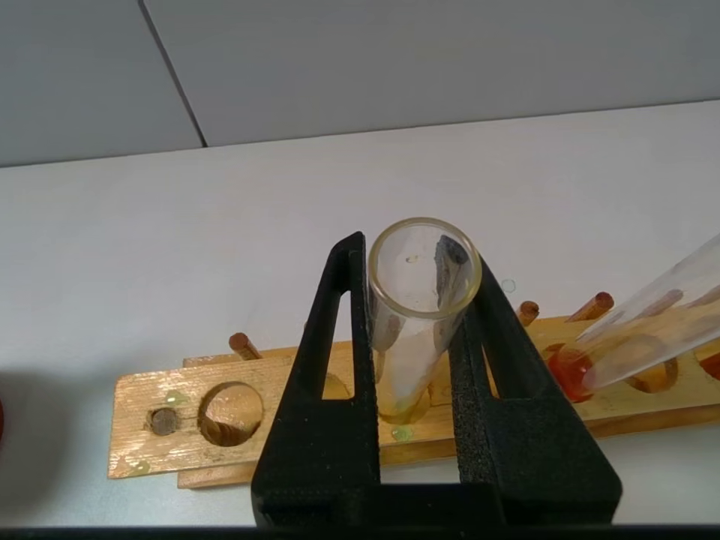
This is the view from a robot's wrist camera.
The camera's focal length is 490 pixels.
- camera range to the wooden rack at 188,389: 17.5 centimeters.
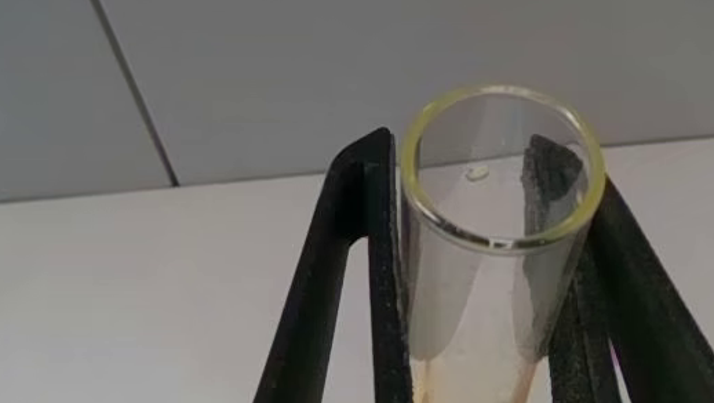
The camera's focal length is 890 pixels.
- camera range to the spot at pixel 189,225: 41.5 centimeters.
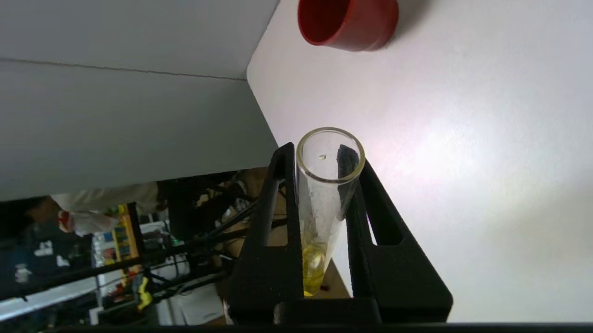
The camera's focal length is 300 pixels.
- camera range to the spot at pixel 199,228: 191.6 centimeters.
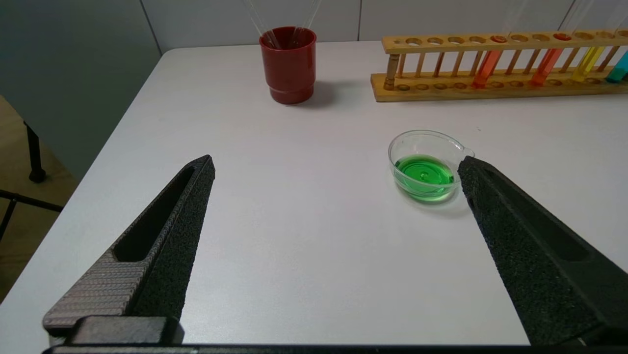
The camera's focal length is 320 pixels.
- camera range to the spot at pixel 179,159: 41.6 centimeters.
